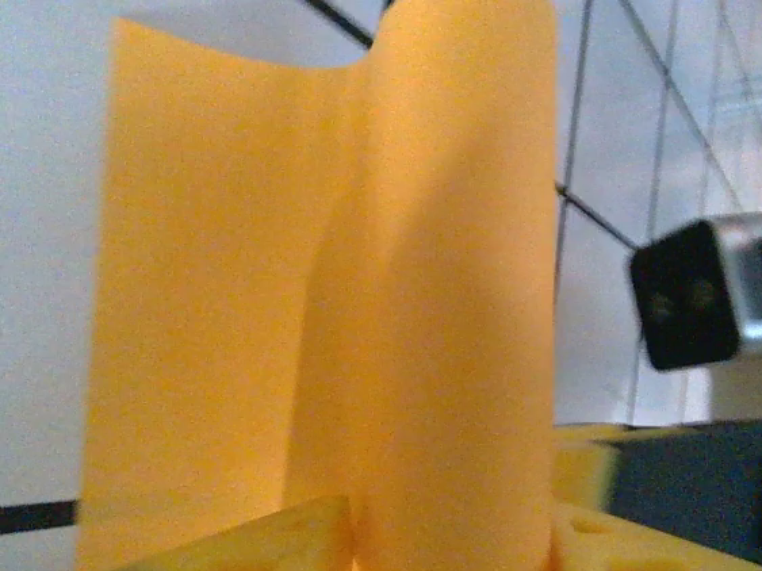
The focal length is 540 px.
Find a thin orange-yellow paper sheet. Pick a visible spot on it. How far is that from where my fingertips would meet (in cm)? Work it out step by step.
Where the fingertips would meet: at (438, 522), depth ~ 9.4 cm
Thin orange-yellow paper sheet: at (326, 298), depth ~ 11.2 cm
Ahead = object depth - fingertip depth = 11.2 - 9.4 = 1.8 cm
Right of the fingertips ~ -2.3 cm
Down from the fingertips ~ -4.0 cm
Distance = sqrt(ahead**2 + right**2 + down**2) = sqrt(1.8**2 + (-2.3)**2 + (-4.0)**2) = 5.0 cm
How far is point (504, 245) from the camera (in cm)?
6.7
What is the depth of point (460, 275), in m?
0.07
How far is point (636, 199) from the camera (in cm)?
25.9
